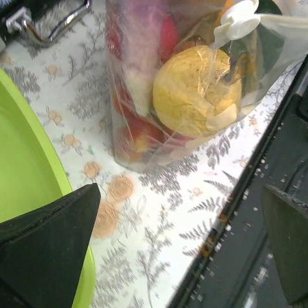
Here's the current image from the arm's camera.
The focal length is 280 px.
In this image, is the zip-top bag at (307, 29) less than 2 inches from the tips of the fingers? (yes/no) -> no
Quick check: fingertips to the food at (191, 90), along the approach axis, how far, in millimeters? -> Looks like 77 millimeters.
